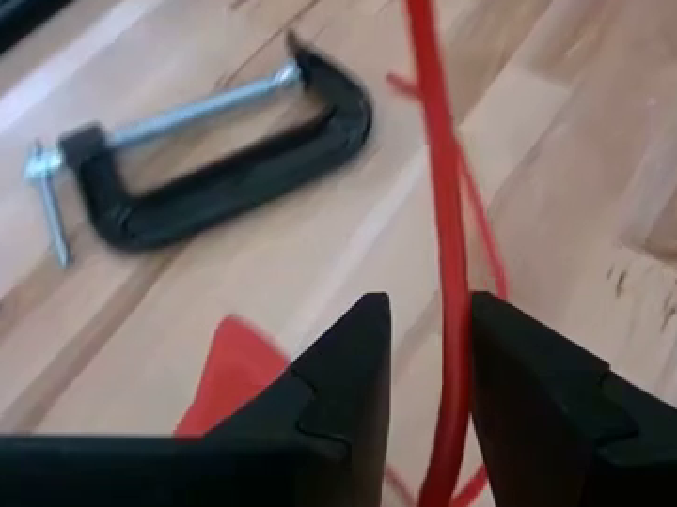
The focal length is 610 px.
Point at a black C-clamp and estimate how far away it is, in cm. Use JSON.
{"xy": [149, 220], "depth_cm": 28.7}
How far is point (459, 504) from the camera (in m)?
0.222
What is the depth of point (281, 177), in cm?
29.7
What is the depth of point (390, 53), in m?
0.355
